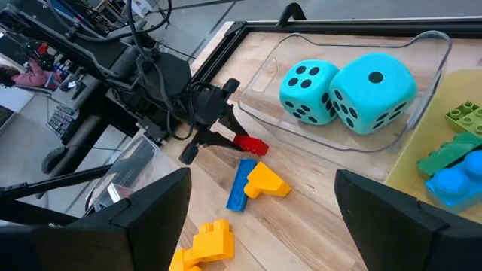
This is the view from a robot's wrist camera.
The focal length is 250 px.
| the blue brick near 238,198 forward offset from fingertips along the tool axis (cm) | 27.1 |
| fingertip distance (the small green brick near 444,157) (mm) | 266 |
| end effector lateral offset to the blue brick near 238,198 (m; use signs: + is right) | -0.017 |
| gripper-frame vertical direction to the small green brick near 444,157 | down |
